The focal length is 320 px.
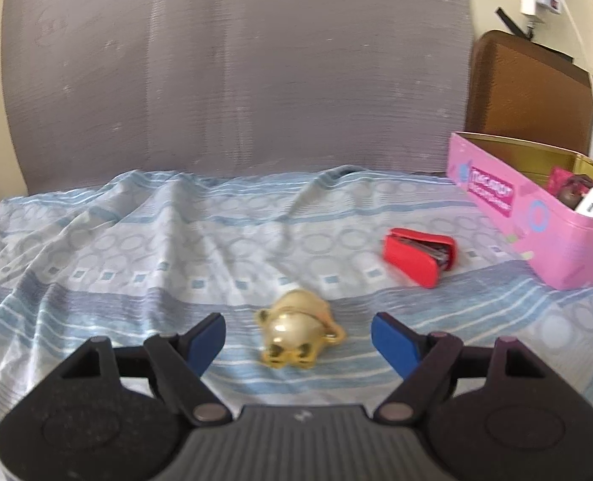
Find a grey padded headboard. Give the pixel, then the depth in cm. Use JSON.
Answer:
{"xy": [230, 60], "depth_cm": 36.7}

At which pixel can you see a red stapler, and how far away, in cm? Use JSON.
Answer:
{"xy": [419, 257], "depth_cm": 21.9}

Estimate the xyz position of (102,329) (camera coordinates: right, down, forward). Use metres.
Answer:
(-0.135, 0.061, 0.184)

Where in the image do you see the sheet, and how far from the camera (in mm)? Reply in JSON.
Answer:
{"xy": [125, 241], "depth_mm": 281}

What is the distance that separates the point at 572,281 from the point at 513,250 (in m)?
0.07

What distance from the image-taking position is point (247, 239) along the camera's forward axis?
285 mm

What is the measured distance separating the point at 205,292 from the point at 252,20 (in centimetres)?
34.7

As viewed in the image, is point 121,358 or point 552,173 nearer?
point 121,358

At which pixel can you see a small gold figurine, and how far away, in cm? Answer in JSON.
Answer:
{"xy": [297, 328], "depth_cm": 15.8}

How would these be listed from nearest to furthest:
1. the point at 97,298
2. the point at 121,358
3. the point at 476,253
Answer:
the point at 121,358, the point at 97,298, the point at 476,253

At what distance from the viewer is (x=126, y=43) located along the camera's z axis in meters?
0.33

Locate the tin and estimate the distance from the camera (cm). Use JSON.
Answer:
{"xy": [548, 225], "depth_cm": 20.6}

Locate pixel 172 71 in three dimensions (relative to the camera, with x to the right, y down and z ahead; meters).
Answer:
(-0.170, -0.232, 0.365)

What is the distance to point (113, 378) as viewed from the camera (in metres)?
0.07

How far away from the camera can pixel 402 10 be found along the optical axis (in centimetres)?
33.6

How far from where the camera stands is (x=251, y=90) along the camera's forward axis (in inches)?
15.44

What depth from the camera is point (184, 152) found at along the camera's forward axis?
1.414 ft

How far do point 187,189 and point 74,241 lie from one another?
15.2 centimetres

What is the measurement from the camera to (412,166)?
46.0 centimetres

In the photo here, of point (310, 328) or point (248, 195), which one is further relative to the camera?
point (248, 195)

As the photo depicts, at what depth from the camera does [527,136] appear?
0.42 metres

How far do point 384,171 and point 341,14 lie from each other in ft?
0.76
